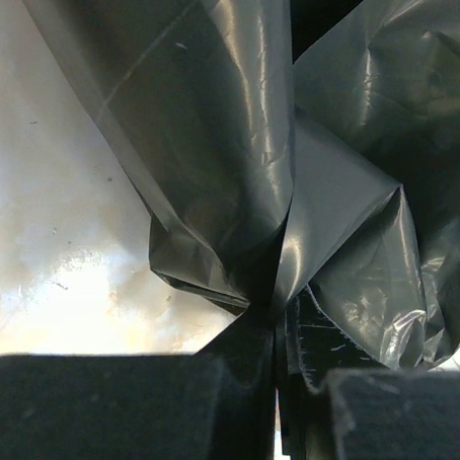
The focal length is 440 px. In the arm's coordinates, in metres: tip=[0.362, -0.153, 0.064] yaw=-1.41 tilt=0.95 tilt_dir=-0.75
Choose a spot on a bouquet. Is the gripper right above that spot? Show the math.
Bouquet: at (203, 136)
Where the gripper would land: (283, 283)
Error right in the picture ≈ -0.039 m
Error up in the picture ≈ 0.055 m
Picture right, in the arm's axes = (cos(yaw), sin(yaw)) = (cos(-1.41), sin(-1.41)) = (0.160, -0.987)
Picture up, in the arm's axes = (-sin(yaw), cos(yaw)) = (0.987, 0.160)
Move = error right × picture right + error up × picture up = -0.039 × (0.160, -0.987) + 0.055 × (0.987, 0.160) = (0.048, 0.047) m
Goal = tip + move = (0.362, -0.153) + (0.048, 0.047) = (0.410, -0.106) m
Length of the move = √(0.048² + 0.047²) = 0.067 m
Lined up (within 0.02 m)? 0.067 ≥ 0.02, so no
